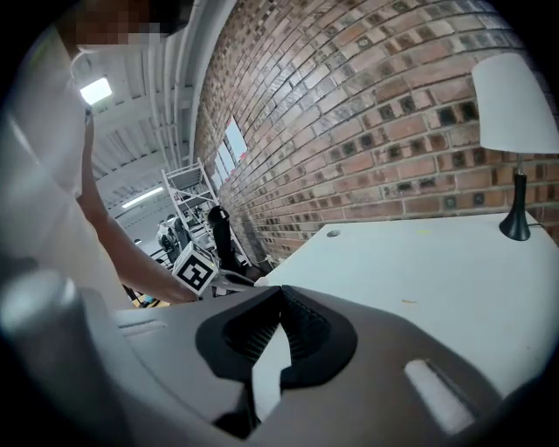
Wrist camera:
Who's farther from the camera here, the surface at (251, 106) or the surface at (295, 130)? the surface at (251, 106)
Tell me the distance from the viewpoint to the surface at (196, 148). 189.2 cm
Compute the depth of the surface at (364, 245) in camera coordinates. 34.9 cm
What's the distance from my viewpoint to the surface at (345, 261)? 33.0 cm
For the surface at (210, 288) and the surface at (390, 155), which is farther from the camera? the surface at (390, 155)
